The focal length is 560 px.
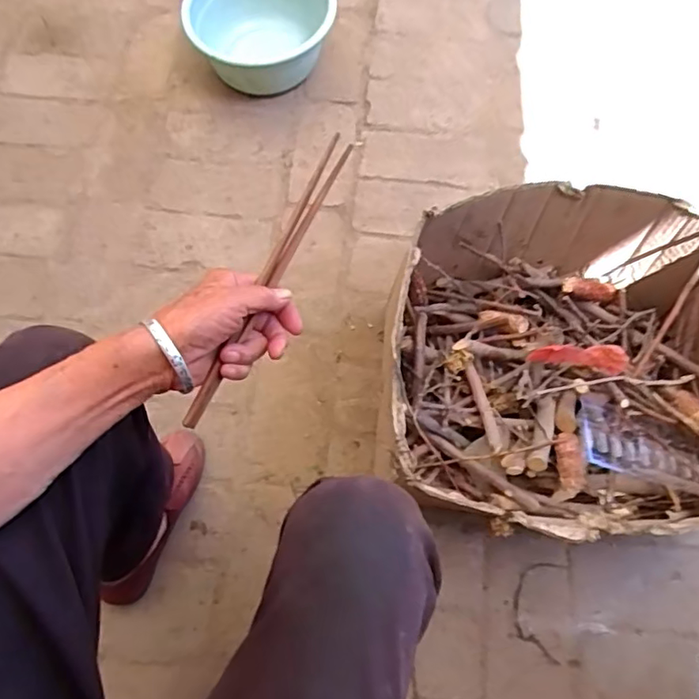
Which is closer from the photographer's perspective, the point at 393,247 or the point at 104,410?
the point at 104,410

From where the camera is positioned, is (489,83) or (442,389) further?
(489,83)

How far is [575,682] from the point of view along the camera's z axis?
0.720 metres

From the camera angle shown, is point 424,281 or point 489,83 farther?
point 489,83

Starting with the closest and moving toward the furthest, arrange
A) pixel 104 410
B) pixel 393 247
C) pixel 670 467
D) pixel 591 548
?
pixel 104 410, pixel 670 467, pixel 591 548, pixel 393 247

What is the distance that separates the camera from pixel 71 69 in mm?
1099

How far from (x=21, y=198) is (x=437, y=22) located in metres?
0.847

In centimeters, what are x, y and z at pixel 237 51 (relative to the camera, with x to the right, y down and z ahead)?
(-22.7, -59.8, 115.8)

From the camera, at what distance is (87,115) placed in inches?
41.89

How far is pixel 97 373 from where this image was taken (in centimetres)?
36.0

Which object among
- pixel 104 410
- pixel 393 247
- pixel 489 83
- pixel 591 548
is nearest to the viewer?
pixel 104 410

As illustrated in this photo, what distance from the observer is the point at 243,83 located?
106.1 cm

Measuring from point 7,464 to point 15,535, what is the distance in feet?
0.184

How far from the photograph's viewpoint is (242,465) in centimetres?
82.3

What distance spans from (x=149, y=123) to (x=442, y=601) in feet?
3.278

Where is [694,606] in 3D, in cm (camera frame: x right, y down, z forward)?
(46.8, 35.1, 75.7)

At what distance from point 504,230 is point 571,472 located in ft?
1.091

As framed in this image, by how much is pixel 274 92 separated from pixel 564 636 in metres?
1.023

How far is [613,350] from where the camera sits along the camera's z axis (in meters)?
0.702

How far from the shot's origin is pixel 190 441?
2.615 ft

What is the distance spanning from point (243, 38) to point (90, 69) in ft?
0.994

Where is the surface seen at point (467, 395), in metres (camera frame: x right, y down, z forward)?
(0.165, 0.067, 0.787)

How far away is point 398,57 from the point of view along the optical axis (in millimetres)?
1116
